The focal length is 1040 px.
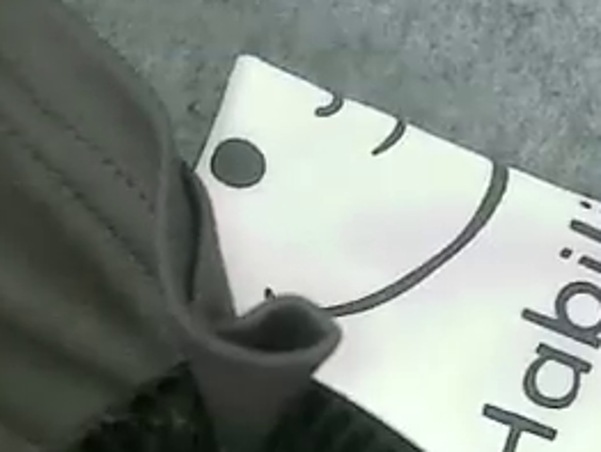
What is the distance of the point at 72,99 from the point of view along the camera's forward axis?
195mm

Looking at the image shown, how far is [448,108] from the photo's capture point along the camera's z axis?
0.233 m

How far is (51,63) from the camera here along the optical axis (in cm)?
19.6

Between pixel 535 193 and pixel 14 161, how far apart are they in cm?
10.6

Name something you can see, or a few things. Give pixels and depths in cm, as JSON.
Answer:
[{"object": "folded white shirt", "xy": [597, 402], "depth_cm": 22.6}]

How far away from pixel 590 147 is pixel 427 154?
0.155 ft

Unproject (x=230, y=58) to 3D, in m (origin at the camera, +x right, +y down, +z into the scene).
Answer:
(-0.015, -0.036, 0.222)

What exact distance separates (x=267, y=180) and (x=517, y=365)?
0.067 metres

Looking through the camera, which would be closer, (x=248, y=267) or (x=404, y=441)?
(x=404, y=441)

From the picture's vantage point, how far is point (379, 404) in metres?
0.216

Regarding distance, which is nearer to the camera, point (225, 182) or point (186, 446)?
point (186, 446)

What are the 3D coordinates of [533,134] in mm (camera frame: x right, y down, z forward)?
(53, -21, 238)

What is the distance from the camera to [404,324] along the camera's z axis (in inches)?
8.54

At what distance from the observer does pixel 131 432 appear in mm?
118

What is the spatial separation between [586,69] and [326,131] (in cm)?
6.7

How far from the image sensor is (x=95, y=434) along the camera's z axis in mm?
117

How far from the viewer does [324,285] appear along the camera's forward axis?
213 mm

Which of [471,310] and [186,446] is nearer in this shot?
[186,446]
